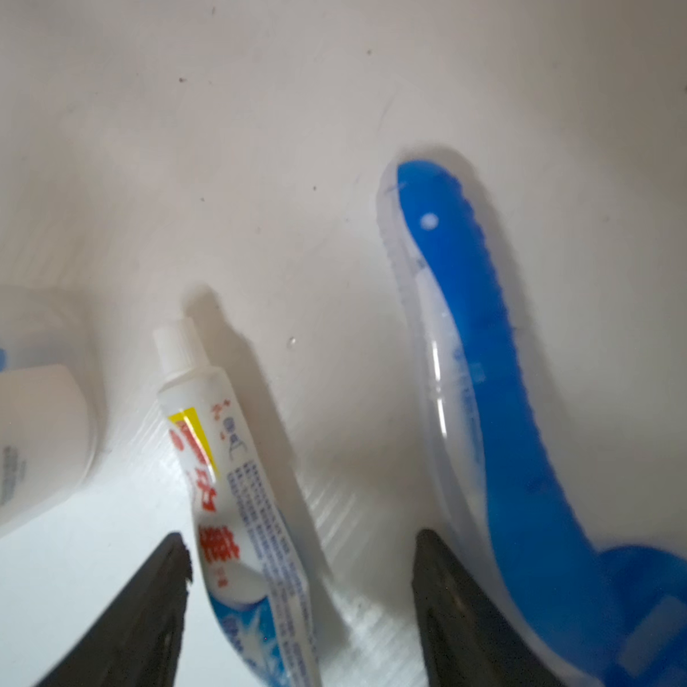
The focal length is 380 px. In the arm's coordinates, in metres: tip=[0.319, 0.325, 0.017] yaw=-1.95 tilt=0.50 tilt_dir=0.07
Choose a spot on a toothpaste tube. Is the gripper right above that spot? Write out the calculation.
Toothpaste tube: pixel (236, 476)
Where the gripper would land: (298, 555)
Gap right in the image ~ -0.014 m
Gap up in the image ~ 0.018 m
Image right, in the arm's axes = (cos(yaw), sin(yaw)) = (cos(-1.95), sin(-1.95)) = (-0.370, -0.929)
Image up, in the arm's axes = (-sin(yaw), cos(yaw)) = (0.929, -0.370)
Move = gap right * image right + gap up * image up = -0.014 * (-0.370, -0.929) + 0.018 * (0.929, -0.370) = (0.022, 0.006) m
Target = tip + move = (0.319, 0.325) + (0.022, 0.006) = (0.341, 0.331) m
Distance to move = sqrt(0.022**2 + 0.006**2) = 0.023 m
Lined up (within 0.02 m)? 0.023 >= 0.02, so no
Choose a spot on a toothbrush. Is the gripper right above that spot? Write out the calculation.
Toothbrush: pixel (485, 356)
Where the gripper would land: (298, 555)
Gap right in the image ~ 0.043 m
Gap up in the image ~ 0.046 m
Image right, in the arm's axes = (cos(yaw), sin(yaw)) = (cos(-1.95), sin(-1.95)) = (-0.370, -0.929)
Image up, in the arm's axes = (-sin(yaw), cos(yaw)) = (0.929, -0.370)
Move = gap right * image right + gap up * image up = 0.043 * (-0.370, -0.929) + 0.046 * (0.929, -0.370) = (0.027, -0.057) m
Target = tip + move = (0.319, 0.325) + (0.027, -0.057) = (0.346, 0.268) m
Distance to move = sqrt(0.027**2 + (-0.057)**2) = 0.063 m
Lined up (within 0.02 m)? 0.063 >= 0.02, so no
